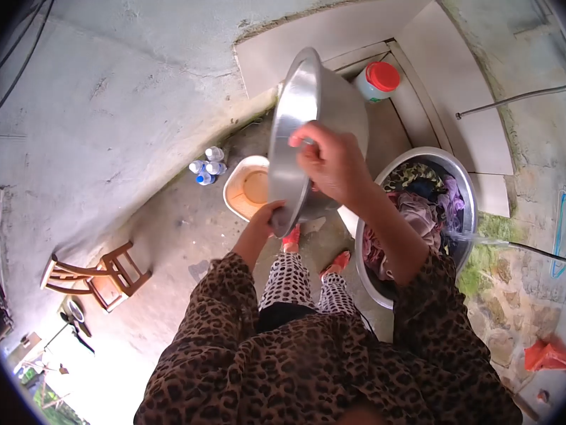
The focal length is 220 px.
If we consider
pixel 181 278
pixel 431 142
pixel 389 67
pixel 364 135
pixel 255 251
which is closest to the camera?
pixel 364 135

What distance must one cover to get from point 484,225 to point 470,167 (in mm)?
392

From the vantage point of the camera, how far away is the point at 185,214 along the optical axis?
1197 mm

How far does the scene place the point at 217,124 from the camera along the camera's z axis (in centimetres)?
86.3

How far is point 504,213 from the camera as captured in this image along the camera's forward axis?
2.182 feet

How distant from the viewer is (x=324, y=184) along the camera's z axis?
10.08 inches

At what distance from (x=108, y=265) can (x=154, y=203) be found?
0.495m

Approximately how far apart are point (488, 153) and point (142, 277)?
6.761 feet

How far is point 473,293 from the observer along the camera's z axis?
110.6cm

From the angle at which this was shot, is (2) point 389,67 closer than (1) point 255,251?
No

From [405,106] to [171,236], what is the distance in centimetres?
151.4

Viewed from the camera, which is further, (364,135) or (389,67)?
(389,67)

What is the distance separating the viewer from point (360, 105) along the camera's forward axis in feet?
1.140

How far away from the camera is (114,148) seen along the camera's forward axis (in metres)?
0.456

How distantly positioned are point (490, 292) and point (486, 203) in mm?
743

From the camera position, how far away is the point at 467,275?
115.4 cm

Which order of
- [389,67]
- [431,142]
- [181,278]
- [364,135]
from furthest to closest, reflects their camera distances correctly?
[181,278]
[431,142]
[389,67]
[364,135]

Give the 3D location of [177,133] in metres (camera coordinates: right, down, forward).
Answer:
(-0.396, -0.283, 0.700)

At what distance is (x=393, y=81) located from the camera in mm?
720

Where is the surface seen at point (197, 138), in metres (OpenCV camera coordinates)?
(-0.380, -0.317, 0.868)

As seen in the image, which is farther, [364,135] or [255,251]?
[255,251]

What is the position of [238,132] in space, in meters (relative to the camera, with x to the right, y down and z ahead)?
(-0.260, -0.457, 1.184)

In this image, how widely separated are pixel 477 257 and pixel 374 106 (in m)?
1.170
